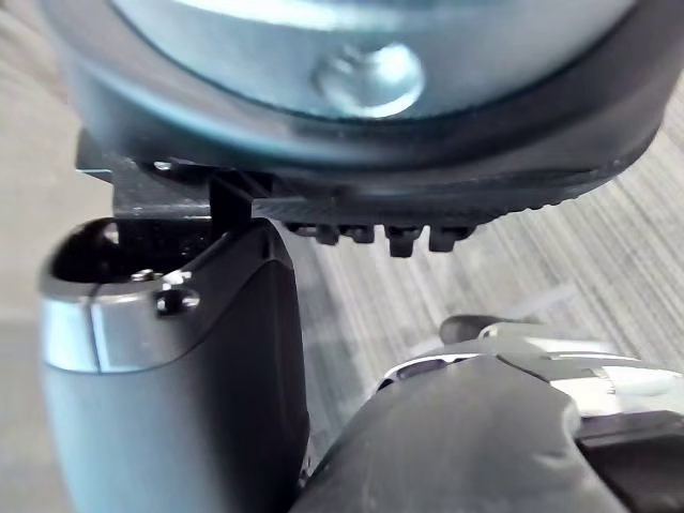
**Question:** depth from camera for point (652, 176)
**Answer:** Depth: 50.3 centimeters.

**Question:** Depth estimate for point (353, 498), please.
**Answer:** Point (353, 498) sits about 6.0 centimeters away.

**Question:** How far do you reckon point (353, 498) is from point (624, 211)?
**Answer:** Somewhere around 64.9 centimeters.

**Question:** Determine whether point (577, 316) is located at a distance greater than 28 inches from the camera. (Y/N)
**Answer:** N

